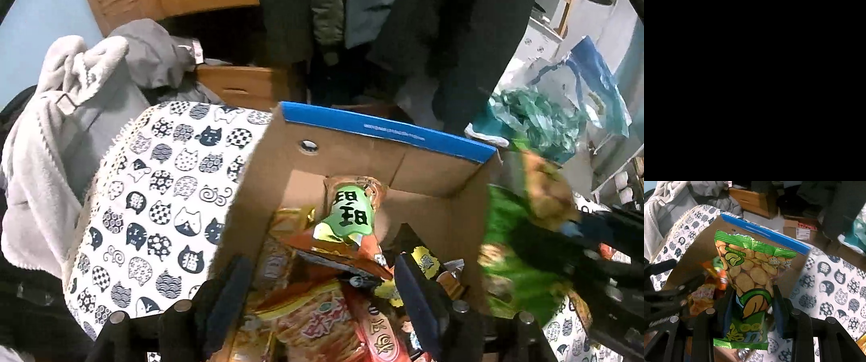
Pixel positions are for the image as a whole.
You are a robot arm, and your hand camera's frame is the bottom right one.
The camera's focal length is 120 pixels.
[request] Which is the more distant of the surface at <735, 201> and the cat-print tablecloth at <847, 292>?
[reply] the surface at <735, 201>
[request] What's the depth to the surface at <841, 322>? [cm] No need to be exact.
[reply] around 22 centimeters
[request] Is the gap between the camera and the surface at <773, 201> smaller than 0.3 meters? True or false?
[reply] false
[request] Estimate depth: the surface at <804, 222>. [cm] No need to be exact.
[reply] around 65 centimeters
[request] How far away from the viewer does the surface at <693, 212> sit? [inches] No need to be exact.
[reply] around 18 inches
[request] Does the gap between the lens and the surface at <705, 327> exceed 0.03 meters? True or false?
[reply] true
